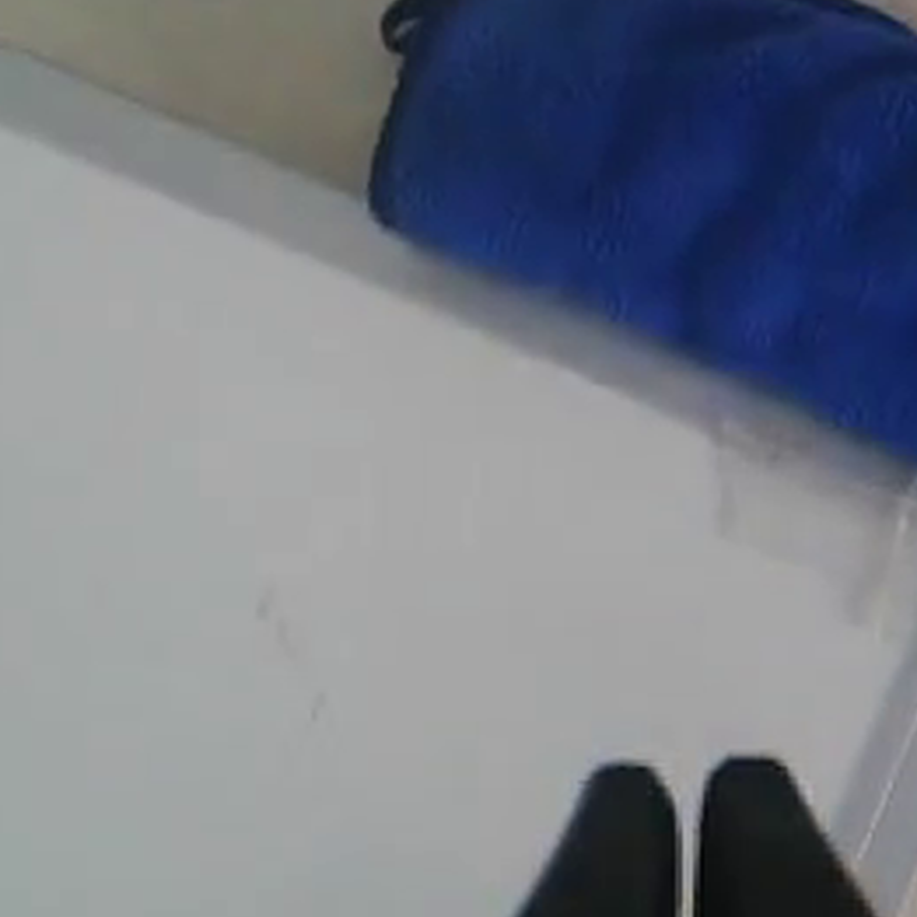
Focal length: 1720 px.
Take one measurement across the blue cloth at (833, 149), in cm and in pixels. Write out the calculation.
Real span ≈ 7.2 cm
Edges: (749, 380), (882, 15)
Span in the image = √((882 − 749)² + (380 − 15)²) = 388 px
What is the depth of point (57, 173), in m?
0.351
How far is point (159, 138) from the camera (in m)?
0.350
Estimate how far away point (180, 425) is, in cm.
33.1
